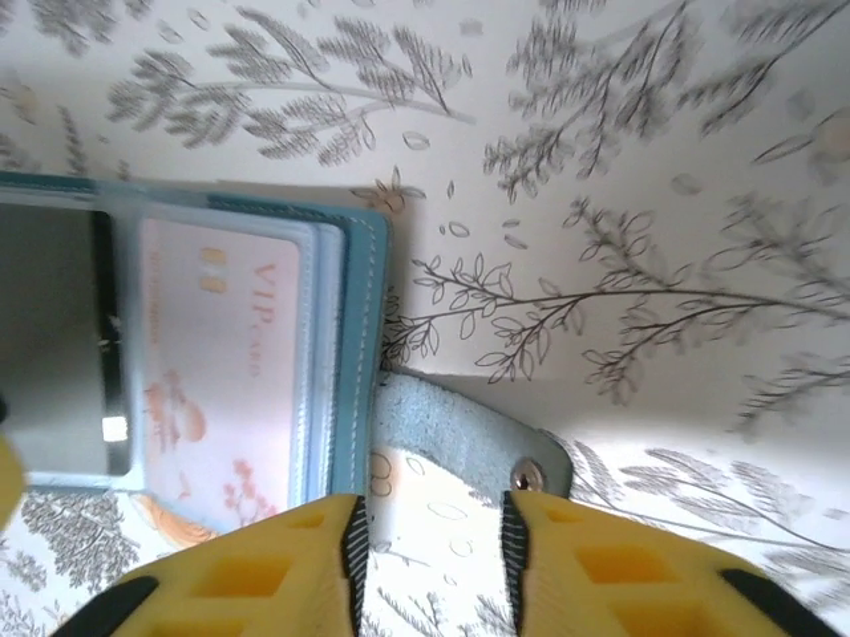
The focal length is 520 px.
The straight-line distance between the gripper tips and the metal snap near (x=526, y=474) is 4 centimeters.
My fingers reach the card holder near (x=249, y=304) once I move 5 centimeters to the left, 2 centimeters up and 6 centimeters forward.
